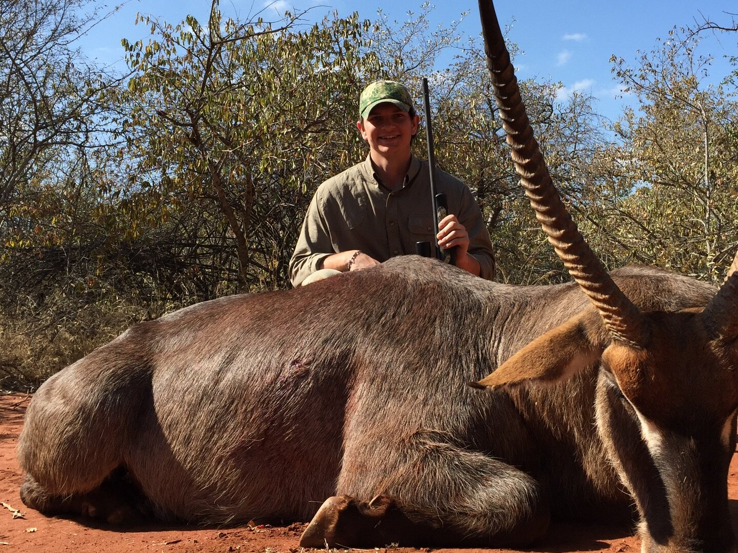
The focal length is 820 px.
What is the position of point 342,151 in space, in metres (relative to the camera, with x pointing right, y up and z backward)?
(-0.33, 1.59, -10.32)

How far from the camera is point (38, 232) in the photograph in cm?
1125

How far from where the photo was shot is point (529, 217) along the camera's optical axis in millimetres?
12298

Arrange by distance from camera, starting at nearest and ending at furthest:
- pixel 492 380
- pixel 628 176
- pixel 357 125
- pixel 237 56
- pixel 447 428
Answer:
pixel 492 380, pixel 447 428, pixel 357 125, pixel 237 56, pixel 628 176

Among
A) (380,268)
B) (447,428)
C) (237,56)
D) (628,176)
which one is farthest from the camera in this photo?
(628,176)

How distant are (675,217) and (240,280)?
636cm

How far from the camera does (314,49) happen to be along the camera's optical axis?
1080 centimetres

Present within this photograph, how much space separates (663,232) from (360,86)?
503cm

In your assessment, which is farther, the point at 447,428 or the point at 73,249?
the point at 73,249

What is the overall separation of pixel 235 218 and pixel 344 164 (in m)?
1.53

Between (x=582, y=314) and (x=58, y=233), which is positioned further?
(x=58, y=233)

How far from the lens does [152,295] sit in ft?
39.1

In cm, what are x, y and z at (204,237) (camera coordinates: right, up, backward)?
(-236, 56, -1190)

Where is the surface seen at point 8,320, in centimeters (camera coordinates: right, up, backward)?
(-416, -50, -967)

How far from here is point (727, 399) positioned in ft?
9.65

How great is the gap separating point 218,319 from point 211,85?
6.26 m

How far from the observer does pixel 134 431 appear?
4755 mm

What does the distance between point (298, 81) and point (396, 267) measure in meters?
6.32

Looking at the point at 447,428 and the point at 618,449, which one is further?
the point at 447,428

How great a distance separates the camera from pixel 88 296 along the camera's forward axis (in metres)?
11.4

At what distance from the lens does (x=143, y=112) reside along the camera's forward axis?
10.4 meters

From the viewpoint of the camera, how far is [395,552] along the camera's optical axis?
3683 mm

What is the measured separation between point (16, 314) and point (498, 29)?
29.2ft
